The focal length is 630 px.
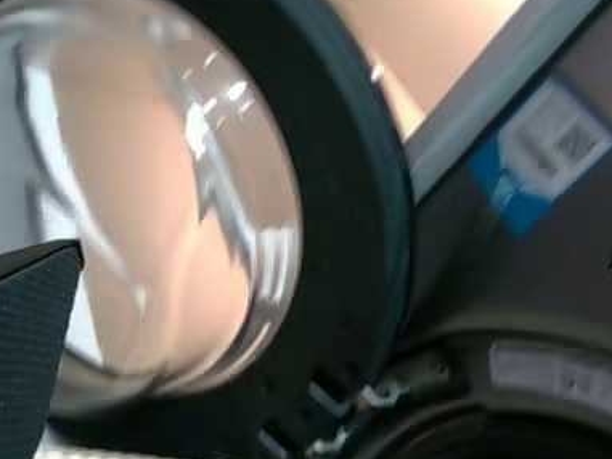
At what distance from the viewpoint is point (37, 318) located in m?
0.093

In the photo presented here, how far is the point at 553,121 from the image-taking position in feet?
1.145

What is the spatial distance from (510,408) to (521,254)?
0.303 ft

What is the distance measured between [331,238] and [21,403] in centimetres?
27.9

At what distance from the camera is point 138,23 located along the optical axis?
340 mm

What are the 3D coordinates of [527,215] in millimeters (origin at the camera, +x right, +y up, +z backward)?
(126, 8, -365)

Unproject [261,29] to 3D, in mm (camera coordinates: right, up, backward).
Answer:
(-24, 105, -325)

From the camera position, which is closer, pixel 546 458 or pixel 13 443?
pixel 13 443

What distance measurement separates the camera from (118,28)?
342 millimetres

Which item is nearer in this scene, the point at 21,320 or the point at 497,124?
the point at 21,320

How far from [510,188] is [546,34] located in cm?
8.8

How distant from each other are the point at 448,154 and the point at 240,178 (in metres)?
0.126

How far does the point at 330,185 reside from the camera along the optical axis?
1.148 feet

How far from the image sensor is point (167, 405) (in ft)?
1.472

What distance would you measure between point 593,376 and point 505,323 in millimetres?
55

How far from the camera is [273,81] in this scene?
13.21 inches

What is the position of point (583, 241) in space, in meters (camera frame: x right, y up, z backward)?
(0.148, -0.006, -0.342)

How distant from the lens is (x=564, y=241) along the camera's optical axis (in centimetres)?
35.0

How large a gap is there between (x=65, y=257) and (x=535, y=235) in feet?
1.020

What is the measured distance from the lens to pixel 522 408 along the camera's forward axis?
14.70 inches

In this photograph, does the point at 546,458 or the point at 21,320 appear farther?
the point at 546,458
